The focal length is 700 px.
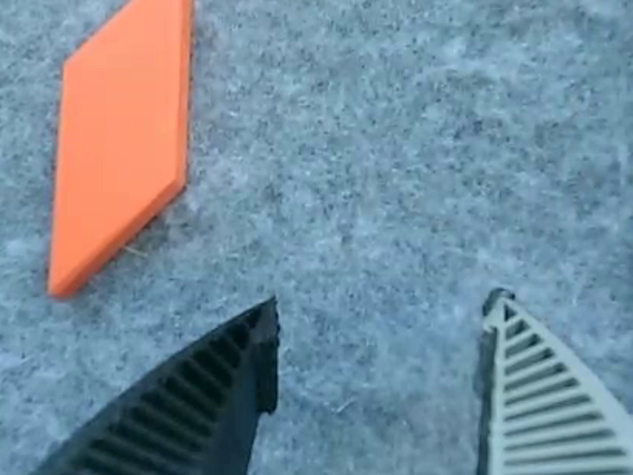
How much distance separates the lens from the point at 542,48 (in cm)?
14.0

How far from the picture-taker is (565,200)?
0.136 meters

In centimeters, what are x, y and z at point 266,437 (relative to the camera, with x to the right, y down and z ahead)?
(-1.0, 3.8, 13.6)

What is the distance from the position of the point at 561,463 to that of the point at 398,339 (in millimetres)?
53

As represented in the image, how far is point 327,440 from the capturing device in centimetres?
13.5

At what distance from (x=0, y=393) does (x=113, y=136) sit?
0.057 metres

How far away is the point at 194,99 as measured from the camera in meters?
0.146

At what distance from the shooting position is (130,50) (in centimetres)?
14.1

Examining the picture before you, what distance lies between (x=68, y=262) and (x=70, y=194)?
14mm

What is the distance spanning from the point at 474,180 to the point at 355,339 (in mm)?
39

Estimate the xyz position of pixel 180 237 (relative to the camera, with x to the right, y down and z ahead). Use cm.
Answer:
(-2.8, 0.0, 14.3)

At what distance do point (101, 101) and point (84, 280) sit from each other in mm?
36

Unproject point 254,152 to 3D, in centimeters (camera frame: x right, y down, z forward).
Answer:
(-1.3, -1.8, 14.4)

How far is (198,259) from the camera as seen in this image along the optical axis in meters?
0.142

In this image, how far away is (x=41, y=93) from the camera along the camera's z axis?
0.150 m

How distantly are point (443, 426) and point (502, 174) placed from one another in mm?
50

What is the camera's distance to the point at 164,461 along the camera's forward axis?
0.286 ft

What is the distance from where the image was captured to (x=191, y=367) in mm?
103
